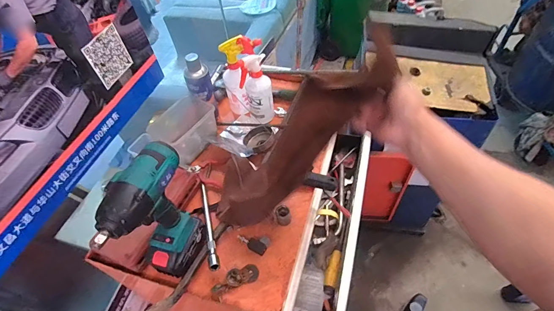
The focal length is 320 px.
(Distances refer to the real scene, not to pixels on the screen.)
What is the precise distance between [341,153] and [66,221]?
3.898ft

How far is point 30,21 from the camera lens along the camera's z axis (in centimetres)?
50.2

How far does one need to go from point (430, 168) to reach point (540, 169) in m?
1.82

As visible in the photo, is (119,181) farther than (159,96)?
No

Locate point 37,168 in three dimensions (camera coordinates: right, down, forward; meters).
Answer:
(-0.432, 0.024, 0.572)

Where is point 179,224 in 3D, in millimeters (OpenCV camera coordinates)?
(-187, 133, 608)

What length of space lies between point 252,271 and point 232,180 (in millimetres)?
207

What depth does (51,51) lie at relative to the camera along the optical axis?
0.55 m

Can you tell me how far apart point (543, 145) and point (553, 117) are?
154mm

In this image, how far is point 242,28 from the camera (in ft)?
5.55

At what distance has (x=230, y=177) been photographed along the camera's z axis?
736 millimetres

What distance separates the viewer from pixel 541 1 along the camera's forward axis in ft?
5.58

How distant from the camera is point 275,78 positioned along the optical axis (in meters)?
0.99

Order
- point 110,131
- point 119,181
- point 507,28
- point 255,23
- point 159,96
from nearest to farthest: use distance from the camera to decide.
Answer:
point 119,181 < point 110,131 < point 159,96 < point 255,23 < point 507,28

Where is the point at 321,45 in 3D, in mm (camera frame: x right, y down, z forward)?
(350, -873, 2510)

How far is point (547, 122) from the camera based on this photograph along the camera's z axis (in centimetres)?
160.1

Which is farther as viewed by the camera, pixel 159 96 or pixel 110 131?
pixel 159 96

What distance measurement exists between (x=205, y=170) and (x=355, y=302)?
3.255ft

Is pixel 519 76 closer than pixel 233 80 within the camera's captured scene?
No

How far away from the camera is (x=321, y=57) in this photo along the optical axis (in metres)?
2.59

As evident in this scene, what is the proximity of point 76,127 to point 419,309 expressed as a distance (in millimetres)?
1257

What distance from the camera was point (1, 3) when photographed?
1.521 ft

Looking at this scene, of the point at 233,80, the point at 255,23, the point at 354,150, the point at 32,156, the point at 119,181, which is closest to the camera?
the point at 119,181
